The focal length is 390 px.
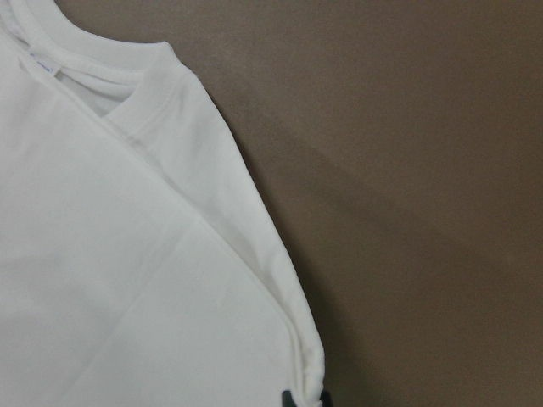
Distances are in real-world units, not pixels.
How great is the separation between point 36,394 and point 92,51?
21.3 cm

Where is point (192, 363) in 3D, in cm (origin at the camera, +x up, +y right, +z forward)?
(-8.6, -4.3, 21.0)

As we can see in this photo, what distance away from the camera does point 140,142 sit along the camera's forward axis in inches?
9.19

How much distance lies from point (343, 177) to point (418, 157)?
0.04 meters

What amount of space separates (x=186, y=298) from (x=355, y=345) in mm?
92

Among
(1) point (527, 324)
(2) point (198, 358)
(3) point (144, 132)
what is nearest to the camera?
(1) point (527, 324)

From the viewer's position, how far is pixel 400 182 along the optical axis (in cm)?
20.1

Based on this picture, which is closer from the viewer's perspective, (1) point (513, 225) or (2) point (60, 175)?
(1) point (513, 225)

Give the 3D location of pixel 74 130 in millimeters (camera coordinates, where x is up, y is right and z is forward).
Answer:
(45, -124, 246)

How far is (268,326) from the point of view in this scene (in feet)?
0.61

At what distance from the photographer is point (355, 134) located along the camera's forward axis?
0.686 feet

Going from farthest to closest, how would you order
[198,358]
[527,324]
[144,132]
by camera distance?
1. [144,132]
2. [198,358]
3. [527,324]

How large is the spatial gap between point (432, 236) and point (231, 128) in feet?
0.40

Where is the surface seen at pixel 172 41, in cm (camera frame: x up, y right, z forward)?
(9.8, -6.1, 24.1)

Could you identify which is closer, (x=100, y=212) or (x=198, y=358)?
(x=198, y=358)

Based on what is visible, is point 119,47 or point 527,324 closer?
point 527,324

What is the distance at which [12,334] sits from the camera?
24.0 cm

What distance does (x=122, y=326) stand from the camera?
0.733 feet

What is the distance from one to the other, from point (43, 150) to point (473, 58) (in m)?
0.26

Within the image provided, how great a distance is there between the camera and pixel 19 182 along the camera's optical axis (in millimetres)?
252

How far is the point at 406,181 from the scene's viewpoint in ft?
0.66

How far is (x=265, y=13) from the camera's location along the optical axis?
9.07 inches

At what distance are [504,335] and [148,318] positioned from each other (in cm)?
18.2
